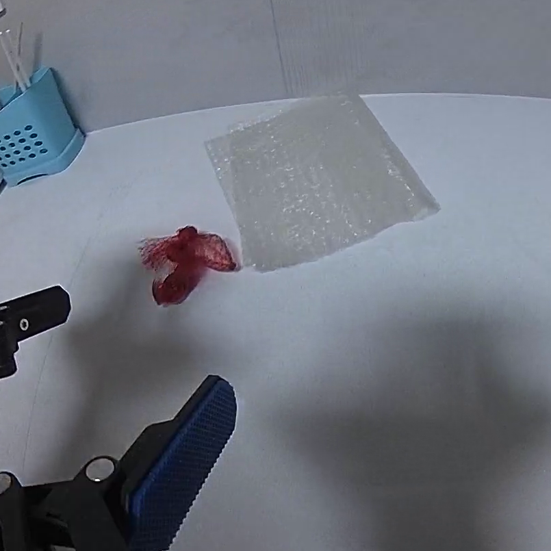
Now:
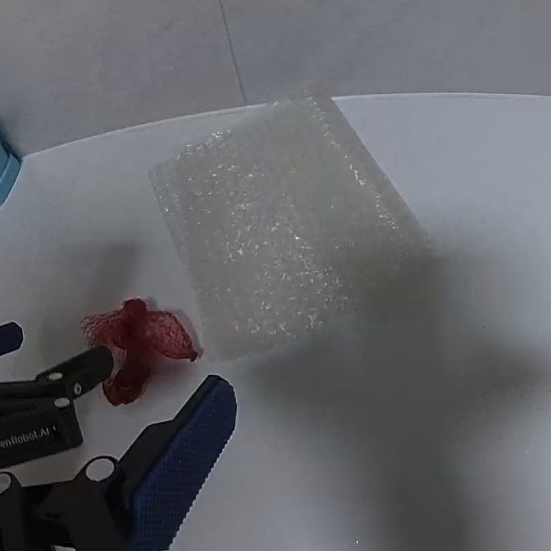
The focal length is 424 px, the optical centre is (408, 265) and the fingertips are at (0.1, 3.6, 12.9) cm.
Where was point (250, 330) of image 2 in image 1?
[283, 251]
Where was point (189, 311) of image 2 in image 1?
[233, 237]
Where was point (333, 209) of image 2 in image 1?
[355, 173]
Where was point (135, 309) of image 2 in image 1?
[188, 233]
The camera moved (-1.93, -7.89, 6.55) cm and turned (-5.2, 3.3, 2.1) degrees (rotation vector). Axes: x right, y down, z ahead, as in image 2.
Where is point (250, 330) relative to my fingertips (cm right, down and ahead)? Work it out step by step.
Match in image 1: (283, 251)
Lens distortion: small
Corrected for the turn = (283, 251) rotated by (5.2, -3.3, -2.1) degrees = (254, 217)
Disparity in y = 217 - 330 = -113 px
Pixels from centre = 217 - 265 = -48 px
Depth = (focal length · move down - pixels from centre · move ahead) / disparity = (424 · (-7.89) - (-48) · 6.55) / (-113) = (-3345.36 - (-314.4)) / (-113) = -3030.96 / (-113) = 26.8 cm
Right of the camera ≈ -10.6 cm
Down from the camera ≈ 4.4 cm
From the fingertips = (right, down, depth) - fingertips = (-10.6, 4.4, 26.8) - (0.1, 3.6, 12.9) = (-10.7, 0.8, 13.9) cm
Would the fingertips close on that exact spot? no
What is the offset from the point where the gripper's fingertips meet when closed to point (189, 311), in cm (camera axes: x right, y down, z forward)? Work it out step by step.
Match in image 1: (233, 237)
Lens distortion: large, but it has little effect on this depth
Corrected for the turn = (233, 237) rotated by (5.2, -3.3, -2.1) degrees = (200, 204)
Disparity in y = 204 - 311 = -107 px
Pixels from centre = 204 - 265 = -61 px
Depth = (focal length · move down - pixels from centre · move ahead) / disparity = (424 · (-7.89) - (-61) · 6.55) / (-107) = (-3345.36 - (-399.55)) / (-107) = -2945.81 / (-107) = 27.5 cm
Right of the camera ≈ -15.8 cm
Down from the camera ≈ 3.3 cm
From the fingertips = (right, down, depth) - fingertips = (-15.8, 3.3, 27.5) - (0.1, 3.6, 12.9) = (-15.9, -0.3, 14.6) cm
Would the fingertips close on that exact spot? no
